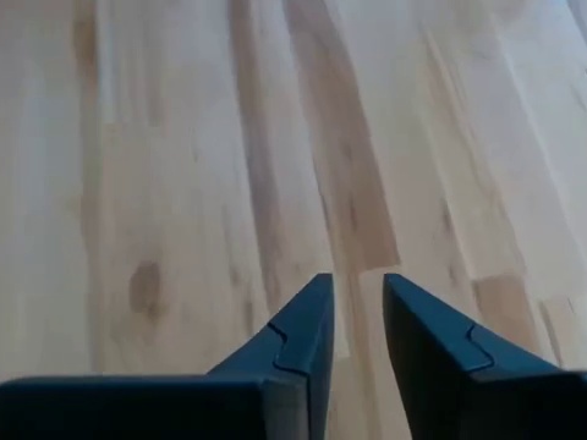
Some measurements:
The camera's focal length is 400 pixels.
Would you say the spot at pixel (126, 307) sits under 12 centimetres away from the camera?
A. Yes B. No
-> B
